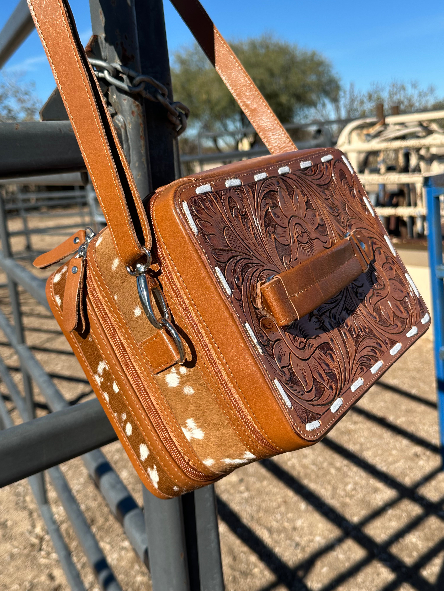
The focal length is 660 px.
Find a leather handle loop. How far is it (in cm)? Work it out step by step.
Location: (315, 280)
Endpoints: (266, 311), (369, 246)
Span in pixels = sqrt((369 - 266)**2 + (311 - 246)**2) = 122 px
True span ~ 9.5 cm
Depth = focal length * true span / span in pixels = 660 * 9.5 / 122 = 51.4 cm
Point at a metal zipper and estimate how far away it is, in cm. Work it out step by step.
Location: (207, 350)
Endpoints: (152, 201), (274, 453)
Span in pixels = sqrt((274 - 152)**2 + (453 - 201)**2) = 280 px
True span ~ 19.2 cm
Depth = focal length * true span / span in pixels = 660 * 19.2 / 280 = 45.3 cm
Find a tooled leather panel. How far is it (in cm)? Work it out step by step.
Location: (287, 242)
Endpoints: (251, 171), (363, 391)
Span in pixels = sqrt((363 - 251)**2 + (391 - 171)**2) = 247 px
True span ~ 19.7 cm
Depth = focal length * true span / span in pixels = 660 * 19.7 / 247 = 52.6 cm
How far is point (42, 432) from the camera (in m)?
0.421
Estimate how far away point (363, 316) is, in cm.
57.8
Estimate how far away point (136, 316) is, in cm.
47.3
